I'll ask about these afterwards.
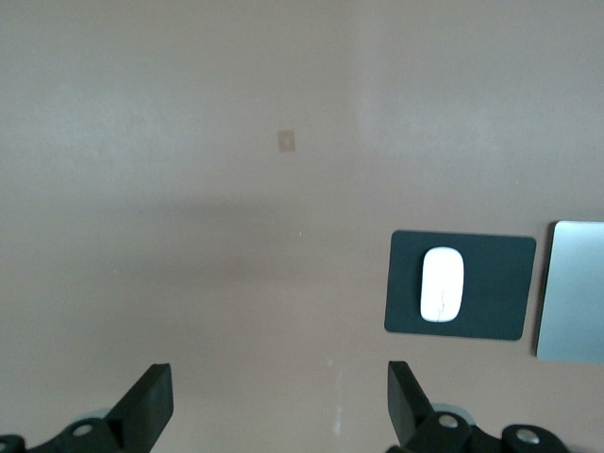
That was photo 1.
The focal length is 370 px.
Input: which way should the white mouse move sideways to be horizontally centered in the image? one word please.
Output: Left.
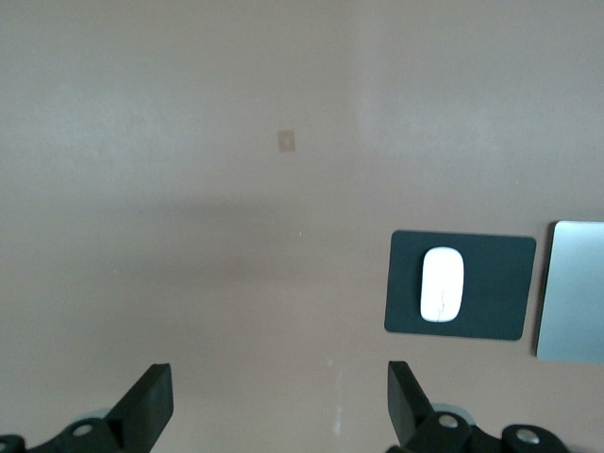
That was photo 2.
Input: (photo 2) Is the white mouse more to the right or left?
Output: Right.
